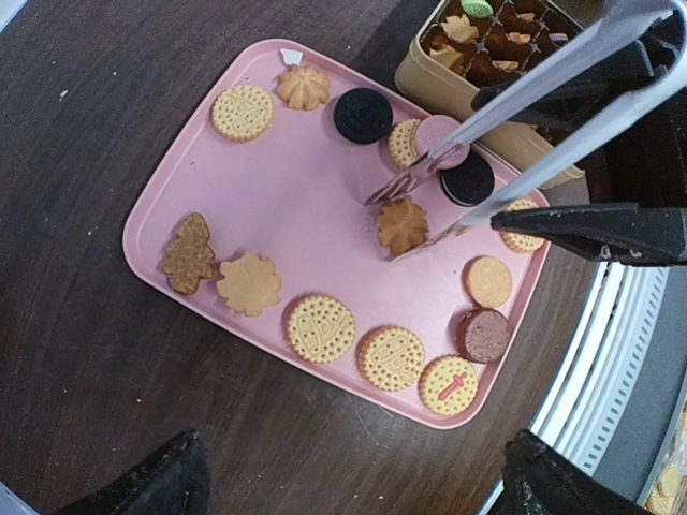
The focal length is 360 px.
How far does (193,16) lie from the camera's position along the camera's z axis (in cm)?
25.4

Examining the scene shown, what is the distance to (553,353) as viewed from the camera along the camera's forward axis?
0.971 ft

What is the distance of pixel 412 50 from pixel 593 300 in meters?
0.287

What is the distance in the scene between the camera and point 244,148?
254 mm

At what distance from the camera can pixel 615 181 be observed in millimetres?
141

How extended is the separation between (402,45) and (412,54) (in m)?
0.067

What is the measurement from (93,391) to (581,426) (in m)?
0.449

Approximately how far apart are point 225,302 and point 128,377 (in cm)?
10.1

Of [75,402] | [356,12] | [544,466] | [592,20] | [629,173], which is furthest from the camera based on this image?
[592,20]

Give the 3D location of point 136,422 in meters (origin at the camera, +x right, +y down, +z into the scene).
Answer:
(-0.167, 0.118, 0.229)

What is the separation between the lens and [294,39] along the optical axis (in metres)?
0.270

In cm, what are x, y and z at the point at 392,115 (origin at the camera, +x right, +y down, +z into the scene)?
(3.1, -12.0, 26.5)

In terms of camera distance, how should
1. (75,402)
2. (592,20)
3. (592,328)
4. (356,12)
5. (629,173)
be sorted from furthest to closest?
(592,20) > (592,328) > (356,12) > (75,402) > (629,173)

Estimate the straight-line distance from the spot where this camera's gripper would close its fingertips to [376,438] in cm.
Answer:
18.7

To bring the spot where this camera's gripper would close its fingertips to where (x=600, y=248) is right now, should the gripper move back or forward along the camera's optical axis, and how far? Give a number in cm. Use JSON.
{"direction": "forward", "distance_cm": 5.1}

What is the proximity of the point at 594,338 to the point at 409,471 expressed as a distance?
224mm

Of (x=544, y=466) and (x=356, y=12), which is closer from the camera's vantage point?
(x=544, y=466)

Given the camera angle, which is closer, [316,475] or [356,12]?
[316,475]

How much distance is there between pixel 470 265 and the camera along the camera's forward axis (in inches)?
10.94

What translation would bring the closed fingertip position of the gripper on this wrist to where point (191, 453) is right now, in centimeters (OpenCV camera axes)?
(-4.5, -0.2, -0.9)

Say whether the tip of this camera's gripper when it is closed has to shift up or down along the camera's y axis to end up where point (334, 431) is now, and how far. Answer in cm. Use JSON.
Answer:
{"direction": "down", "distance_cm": 7.1}

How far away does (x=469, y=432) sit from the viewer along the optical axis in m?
0.276

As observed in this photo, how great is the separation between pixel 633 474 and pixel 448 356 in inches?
13.49

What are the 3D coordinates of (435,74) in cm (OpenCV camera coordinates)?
(6.1, -14.5, 23.9)

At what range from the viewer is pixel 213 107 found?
0.245 m

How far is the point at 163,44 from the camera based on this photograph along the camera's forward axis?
24.9 centimetres

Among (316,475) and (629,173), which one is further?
(316,475)
